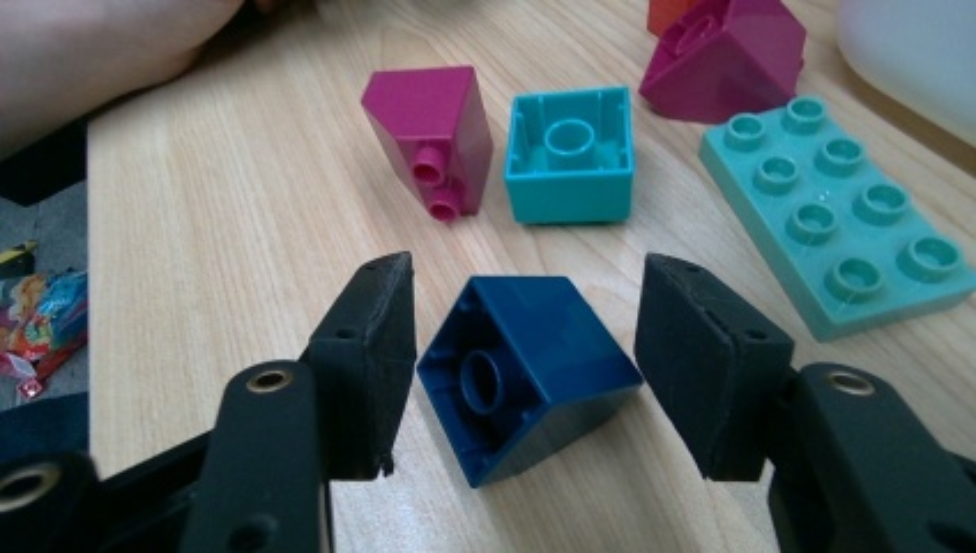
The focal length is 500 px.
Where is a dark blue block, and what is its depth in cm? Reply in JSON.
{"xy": [523, 374], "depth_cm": 9.6}
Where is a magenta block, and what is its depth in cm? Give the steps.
Location: (433, 123)
Edges: (414, 70), (449, 220)
Span in pixels = √((449 − 414)² + (220 − 70)²) = 154 px
Physical span ≈ 4.4 cm
Depth = focal length × physical span ÷ span in pixels = 500 × 4.4 ÷ 154 = 14.3 cm
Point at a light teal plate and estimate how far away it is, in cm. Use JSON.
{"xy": [841, 213], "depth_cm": 11.8}
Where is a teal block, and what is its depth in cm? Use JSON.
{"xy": [569, 155], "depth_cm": 12.8}
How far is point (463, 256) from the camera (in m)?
0.14
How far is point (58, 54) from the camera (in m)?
0.20
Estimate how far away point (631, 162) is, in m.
0.12
